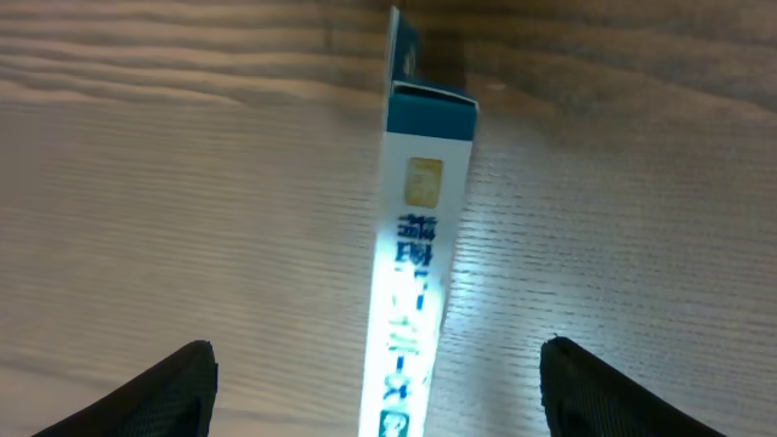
The gripper's remaining advance to be level with the box seen at x=430, y=111 is 1.7 cm.
In its own frame, the gripper should go toward the box seen at x=430, y=111 by 0.9 cm to the right and 5.6 cm up.
